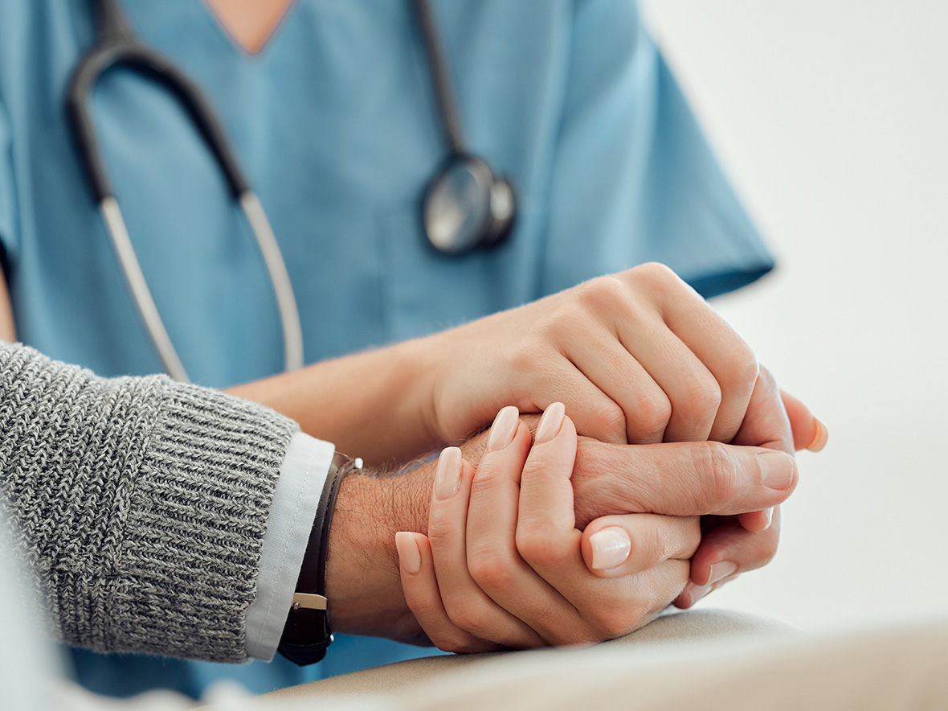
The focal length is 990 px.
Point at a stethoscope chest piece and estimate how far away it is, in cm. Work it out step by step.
Position in the image: (467, 207)
Opposite edges: (451, 253), (483, 161)
Span in pixels = √((483 − 451)² + (253 − 161)²) = 97 px
Real span ≈ 5.1 cm
Distance from the camera = focal length × real span ÷ span in pixels = 990 × 5.1 ÷ 97 = 52.1 cm
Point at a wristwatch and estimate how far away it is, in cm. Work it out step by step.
Position in the image: (312, 577)
Opposite edges: (300, 664), (340, 454)
Span in pixels = √((340 − 300)² + (664 − 454)²) = 214 px
Real span ≈ 7.2 cm
Distance from the camera = focal length × real span ÷ span in pixels = 990 × 7.2 ÷ 214 = 33.3 cm
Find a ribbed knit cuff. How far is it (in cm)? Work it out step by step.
Position in the image: (198, 526)
Opposite edges: (168, 653), (228, 396)
Span in pixels = √((228 − 168)² + (653 − 396)²) = 264 px
Real span ≈ 8.4 cm
Distance from the camera = focal length × real span ÷ span in pixels = 990 × 8.4 ÷ 264 = 31.5 cm
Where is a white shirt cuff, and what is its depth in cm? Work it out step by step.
Position in the image: (286, 540)
Opposite edges: (256, 658), (312, 437)
Span in pixels = √((312 − 256)² + (658 − 437)²) = 228 px
Real span ≈ 7.5 cm
Distance from the camera = focal length × real span ÷ span in pixels = 990 × 7.5 ÷ 228 = 32.6 cm
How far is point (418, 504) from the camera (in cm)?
33.4
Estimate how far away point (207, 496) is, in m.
0.317
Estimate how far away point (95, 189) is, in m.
0.449
